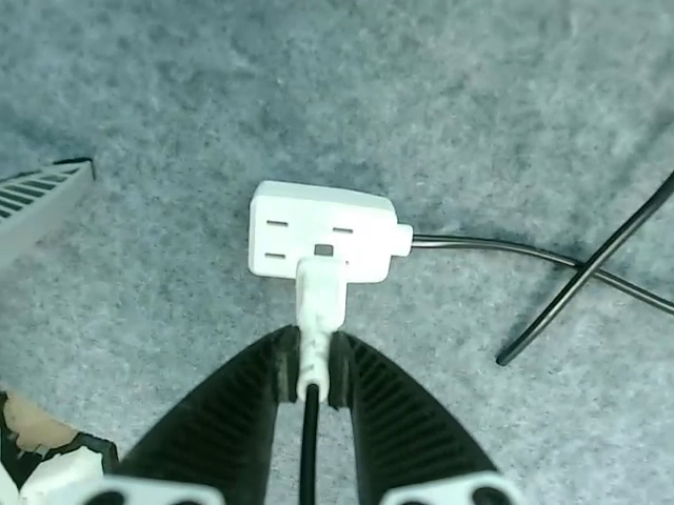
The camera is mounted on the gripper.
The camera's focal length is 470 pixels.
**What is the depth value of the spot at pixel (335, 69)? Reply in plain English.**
Estimated at 6.1 inches.

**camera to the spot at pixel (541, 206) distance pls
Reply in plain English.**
6.8 inches.

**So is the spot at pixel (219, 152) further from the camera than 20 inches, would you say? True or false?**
false

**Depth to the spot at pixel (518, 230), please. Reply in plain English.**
It's about 7.0 inches away.

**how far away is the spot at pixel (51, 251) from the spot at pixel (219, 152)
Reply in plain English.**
It's about 3.1 inches.

